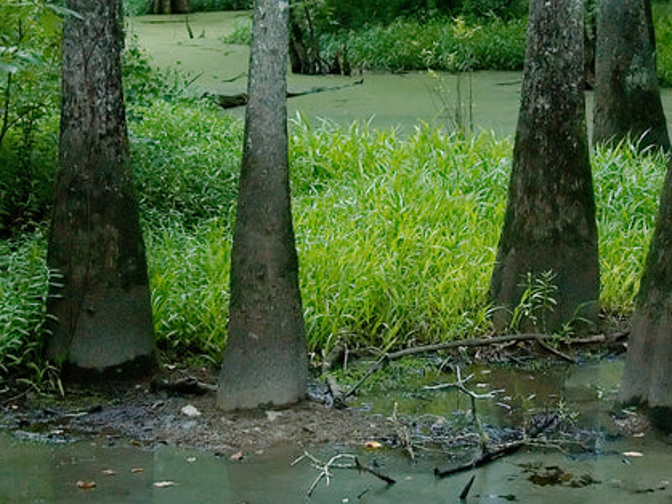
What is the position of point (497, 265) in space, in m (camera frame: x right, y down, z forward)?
(0.96, 0.08, 8.52)

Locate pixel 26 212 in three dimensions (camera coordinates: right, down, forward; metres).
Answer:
(-2.14, -0.27, 10.03)

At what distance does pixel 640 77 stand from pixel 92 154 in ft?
21.0

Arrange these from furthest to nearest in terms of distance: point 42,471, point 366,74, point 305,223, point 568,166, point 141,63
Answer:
point 366,74
point 141,63
point 305,223
point 568,166
point 42,471

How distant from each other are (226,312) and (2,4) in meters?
2.99

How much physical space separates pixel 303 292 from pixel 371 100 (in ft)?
31.0

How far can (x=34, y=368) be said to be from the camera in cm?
784

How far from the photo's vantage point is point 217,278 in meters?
8.71

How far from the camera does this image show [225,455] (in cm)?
671

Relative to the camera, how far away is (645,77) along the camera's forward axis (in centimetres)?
1258

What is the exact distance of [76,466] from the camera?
6.68m

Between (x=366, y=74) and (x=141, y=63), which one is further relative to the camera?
(x=366, y=74)

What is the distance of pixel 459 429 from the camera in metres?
7.06

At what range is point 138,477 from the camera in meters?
6.51

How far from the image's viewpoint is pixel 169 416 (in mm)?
7265

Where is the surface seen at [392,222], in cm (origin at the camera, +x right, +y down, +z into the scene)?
(38, -20, 965)

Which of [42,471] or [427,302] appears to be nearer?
[42,471]

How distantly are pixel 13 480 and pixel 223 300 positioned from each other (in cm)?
228

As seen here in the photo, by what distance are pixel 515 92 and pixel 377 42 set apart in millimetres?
5399

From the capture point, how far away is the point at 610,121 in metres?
12.5

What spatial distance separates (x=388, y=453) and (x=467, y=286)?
224 centimetres

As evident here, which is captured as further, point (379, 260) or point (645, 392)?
point (379, 260)

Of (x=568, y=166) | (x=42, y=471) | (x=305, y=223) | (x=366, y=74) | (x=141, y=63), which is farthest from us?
(x=366, y=74)
